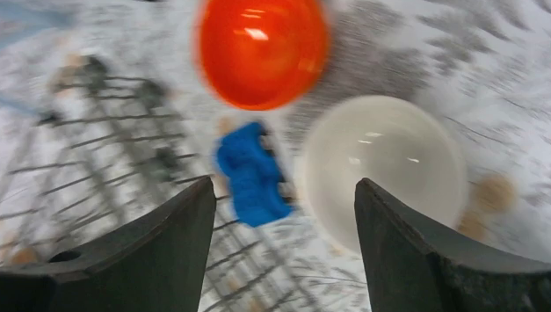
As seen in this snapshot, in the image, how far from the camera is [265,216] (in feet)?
1.14

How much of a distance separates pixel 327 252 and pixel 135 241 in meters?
0.29

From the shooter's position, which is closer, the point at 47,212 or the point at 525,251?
the point at 525,251

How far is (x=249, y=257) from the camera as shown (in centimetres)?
40.4

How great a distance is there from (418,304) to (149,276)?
0.06m

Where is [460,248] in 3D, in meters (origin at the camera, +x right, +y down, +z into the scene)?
(0.038, 0.019, 0.079)

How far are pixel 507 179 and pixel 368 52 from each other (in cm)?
14.6

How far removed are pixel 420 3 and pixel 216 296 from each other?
36.0 cm

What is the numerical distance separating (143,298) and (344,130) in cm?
23.3

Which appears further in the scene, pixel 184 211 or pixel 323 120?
pixel 323 120

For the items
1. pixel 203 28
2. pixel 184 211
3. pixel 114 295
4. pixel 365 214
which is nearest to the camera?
pixel 114 295

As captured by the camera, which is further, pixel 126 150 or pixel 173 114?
pixel 126 150

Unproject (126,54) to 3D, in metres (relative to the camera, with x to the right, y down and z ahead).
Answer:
(-0.181, -0.124, 0.462)

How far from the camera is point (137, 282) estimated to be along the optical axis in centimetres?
7.7

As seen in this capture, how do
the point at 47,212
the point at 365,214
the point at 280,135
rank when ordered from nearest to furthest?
the point at 365,214, the point at 280,135, the point at 47,212

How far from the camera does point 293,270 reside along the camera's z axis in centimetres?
37.9

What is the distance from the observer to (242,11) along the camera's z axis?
0.31 metres

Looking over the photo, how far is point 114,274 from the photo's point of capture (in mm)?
67

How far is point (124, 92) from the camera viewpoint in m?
0.47

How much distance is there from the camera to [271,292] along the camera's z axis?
1.294ft

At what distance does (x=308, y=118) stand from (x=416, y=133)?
0.10m

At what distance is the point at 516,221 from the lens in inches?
10.87

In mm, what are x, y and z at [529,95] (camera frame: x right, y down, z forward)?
(181, -43, 262)
